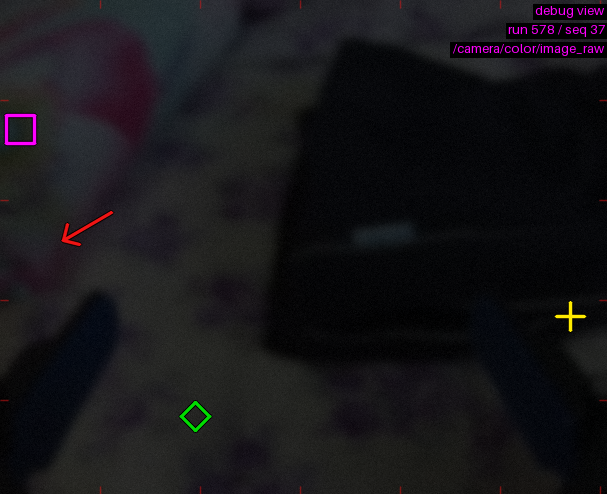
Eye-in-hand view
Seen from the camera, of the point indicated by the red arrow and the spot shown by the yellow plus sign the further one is the point indicated by the red arrow.
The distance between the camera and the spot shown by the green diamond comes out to 18.1 cm.
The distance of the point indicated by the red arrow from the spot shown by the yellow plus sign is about 27.0 cm.
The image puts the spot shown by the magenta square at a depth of 19.4 cm.
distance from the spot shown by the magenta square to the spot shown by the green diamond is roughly 17.6 cm
